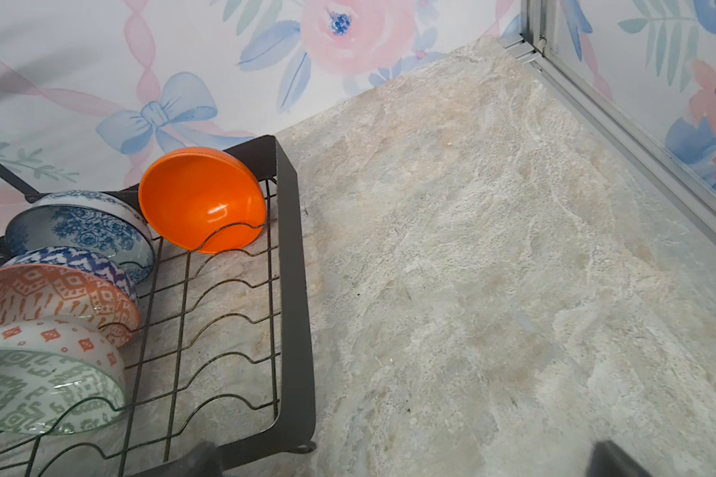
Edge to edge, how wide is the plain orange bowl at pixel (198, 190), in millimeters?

I'd put it at 112 millimeters.

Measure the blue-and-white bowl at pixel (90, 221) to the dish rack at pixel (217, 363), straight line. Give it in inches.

Looks like 7.5 inches.

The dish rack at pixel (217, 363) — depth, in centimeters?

It's about 34.8 centimeters away.

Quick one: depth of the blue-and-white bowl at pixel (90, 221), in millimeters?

Roughly 384 millimeters.

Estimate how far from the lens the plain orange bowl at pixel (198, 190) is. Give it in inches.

I'd estimate 15.4 inches.

